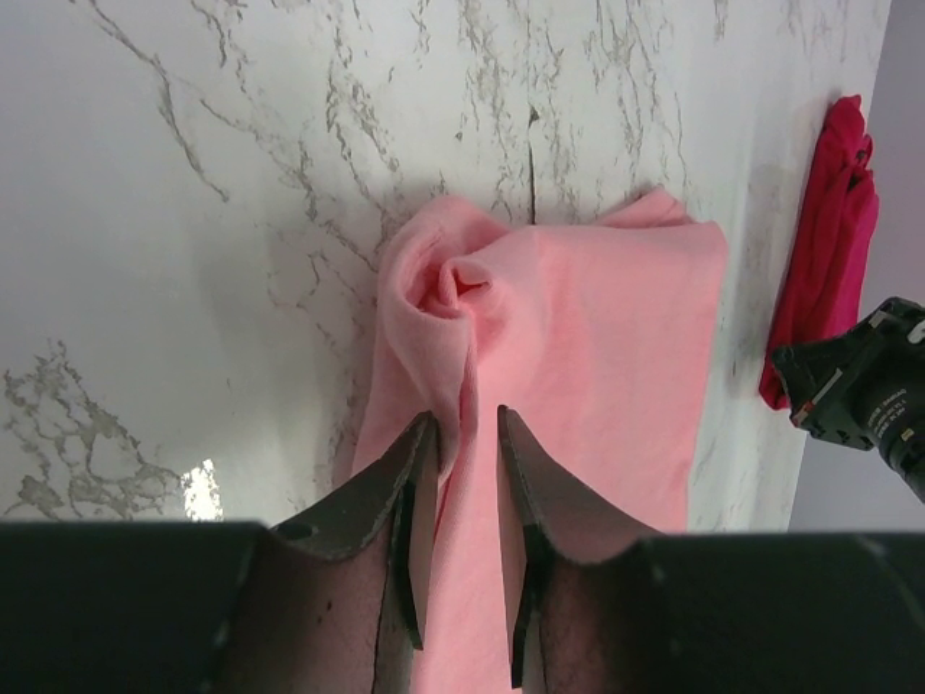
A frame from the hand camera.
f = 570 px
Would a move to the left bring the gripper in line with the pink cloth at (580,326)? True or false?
False

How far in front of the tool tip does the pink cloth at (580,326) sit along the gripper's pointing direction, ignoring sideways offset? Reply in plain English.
0.063m or so.

